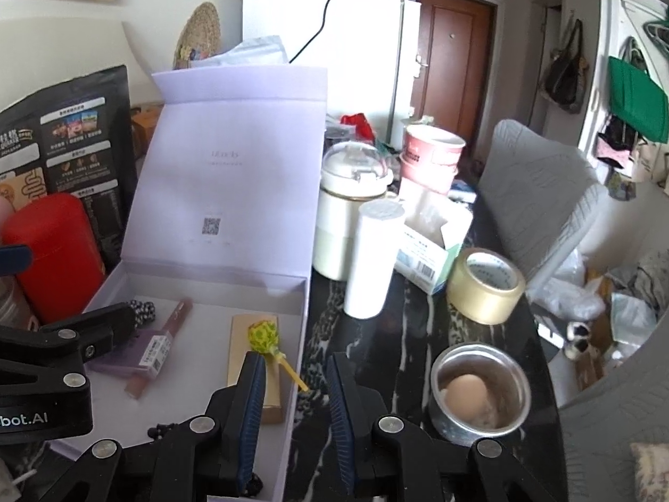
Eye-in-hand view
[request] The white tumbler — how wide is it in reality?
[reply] 4.6 centimeters
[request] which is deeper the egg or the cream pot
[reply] the cream pot
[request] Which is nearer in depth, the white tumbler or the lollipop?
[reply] the lollipop
